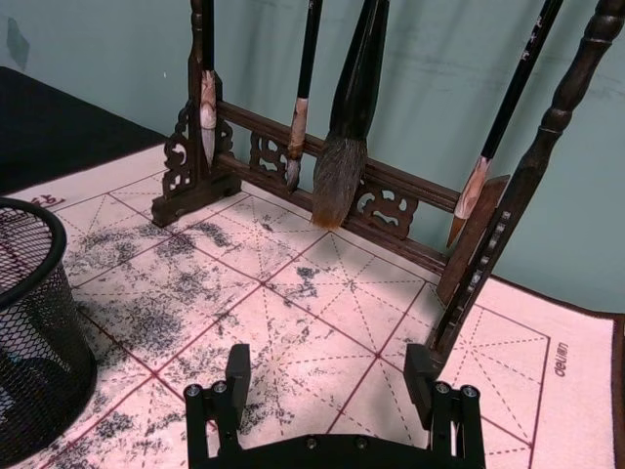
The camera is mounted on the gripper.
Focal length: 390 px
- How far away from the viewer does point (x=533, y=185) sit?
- It's 20 cm away.
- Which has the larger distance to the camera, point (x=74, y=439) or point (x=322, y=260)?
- Point (x=322, y=260), it's more distant.
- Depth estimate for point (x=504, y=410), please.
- I'd say 23 cm.
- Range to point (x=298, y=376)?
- It's roughly 24 cm from the lens.
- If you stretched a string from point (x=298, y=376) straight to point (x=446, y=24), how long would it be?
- Around 28 cm, point to point.
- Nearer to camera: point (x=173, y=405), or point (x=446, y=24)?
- It's point (x=173, y=405).
